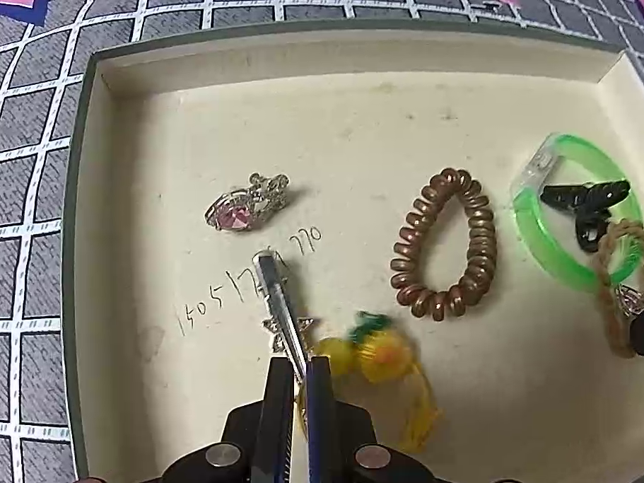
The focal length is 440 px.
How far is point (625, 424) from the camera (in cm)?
14.9
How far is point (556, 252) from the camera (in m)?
0.160
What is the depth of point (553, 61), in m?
0.198
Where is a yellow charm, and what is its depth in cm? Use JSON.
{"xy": [379, 351], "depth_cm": 14.6}
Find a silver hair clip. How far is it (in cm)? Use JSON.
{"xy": [281, 302], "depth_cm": 15.3}
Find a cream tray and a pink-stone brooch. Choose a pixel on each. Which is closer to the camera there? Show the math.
Cream tray: pixel (367, 92), depth ≈ 19.5 cm
Pink-stone brooch: pixel (243, 202), depth ≈ 15.6 cm
Depths: 15.6 < 19.5
Answer: pink-stone brooch
